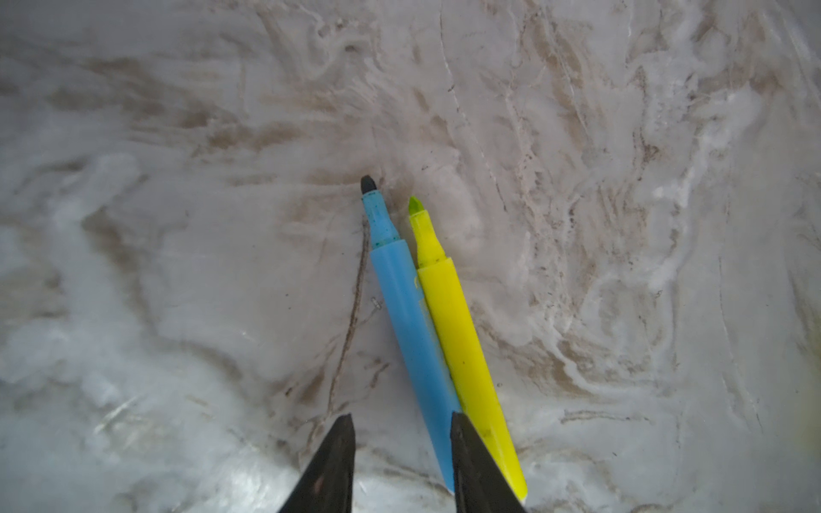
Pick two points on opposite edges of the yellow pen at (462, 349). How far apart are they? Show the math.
Actual span ~ 1.5 cm
Edges: (444, 356), (480, 344)
Span in pixels = sqrt((480 - 444)**2 + (356 - 344)**2) = 38 px
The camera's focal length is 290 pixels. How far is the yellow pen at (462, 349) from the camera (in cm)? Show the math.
Distance = focal length * actual span / span in pixels = 290 * 1.5 / 38 = 11.4 cm
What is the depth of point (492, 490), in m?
0.063
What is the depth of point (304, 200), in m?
0.112
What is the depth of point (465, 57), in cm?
13.0
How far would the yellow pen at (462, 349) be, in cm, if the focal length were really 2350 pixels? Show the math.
Distance = focal length * actual span / span in pixels = 2350 * 1.5 / 38 = 92.8 cm
